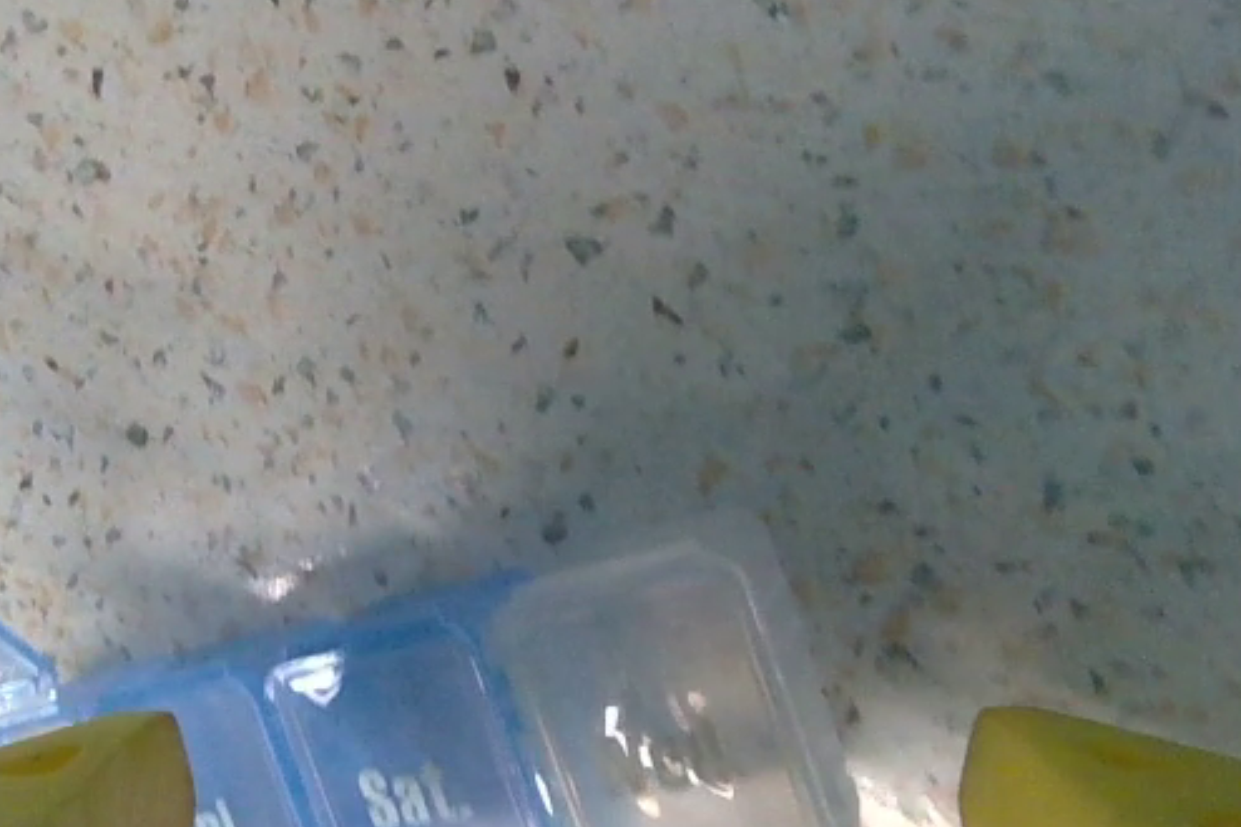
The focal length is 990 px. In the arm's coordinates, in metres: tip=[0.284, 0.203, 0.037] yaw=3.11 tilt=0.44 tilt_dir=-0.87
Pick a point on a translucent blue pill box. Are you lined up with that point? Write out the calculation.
Translucent blue pill box: pixel (463, 775)
Where the gripper would land: (616, 691)
Error right in the image ≈ -0.017 m
Error up in the image ≈ -0.011 m
Image right, in the arm's axes = (cos(yaw), sin(yaw)) = (cos(3.11), sin(3.11)) = (-1.000, 0.032)
Image up, in the arm's axes = (-sin(yaw), cos(yaw)) = (-0.032, -1.000)
Move = error right × image right + error up × image up = -0.017 × (-1.000, 0.032) + (-0.011) × (-0.032, -1.000) = (0.017, 0.010) m
Goal = tip + move = (0.284, 0.203) + (0.017, 0.010) = (0.301, 0.213) m
Distance to move = √(0.017² + 0.010²) = 0.01972 m
Lined up (within 0.02 m)? 0.01972 < 0.02, so yes
